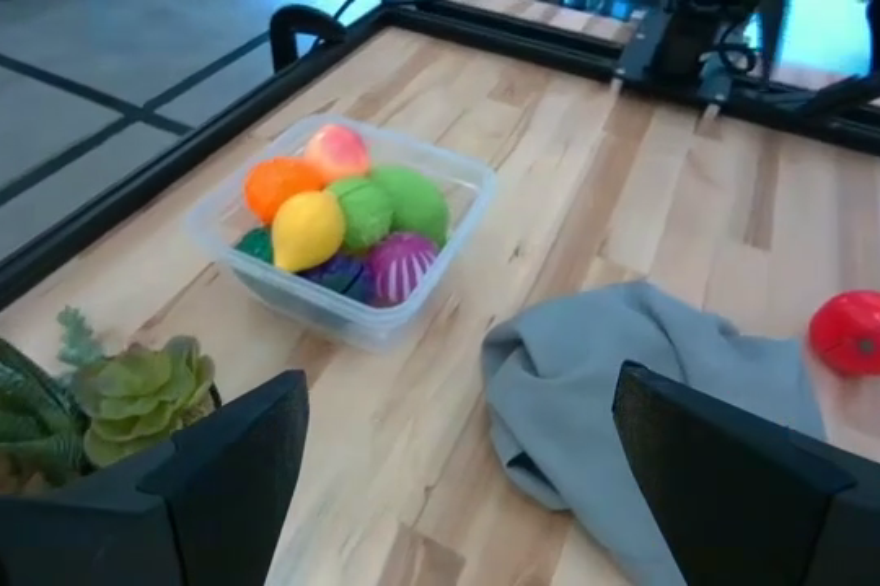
Edge to edge, how wide is the yellow lemon?
[A] 2.8 cm [B] 4.6 cm
[B] 4.6 cm

how far away is the red toy apple at [866, 327] from the camera in this shot
[A] 33.8 cm [B] 55.9 cm [C] 92.4 cm
[A] 33.8 cm

Along the viewing direction, how far away is the grey cloth?
[A] 30.9 cm [B] 44.8 cm
[A] 30.9 cm

